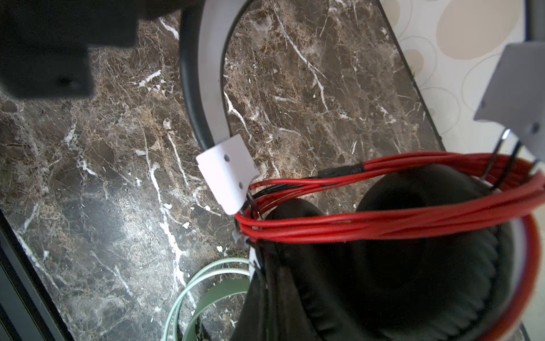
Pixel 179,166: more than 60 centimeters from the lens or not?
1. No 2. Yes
1.
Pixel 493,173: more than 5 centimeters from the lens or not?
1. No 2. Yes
2.
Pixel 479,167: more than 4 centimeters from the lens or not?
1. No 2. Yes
2.
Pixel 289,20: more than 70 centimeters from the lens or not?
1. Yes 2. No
2.
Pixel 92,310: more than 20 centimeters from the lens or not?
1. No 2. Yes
2.
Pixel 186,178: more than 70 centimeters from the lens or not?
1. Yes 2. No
2.
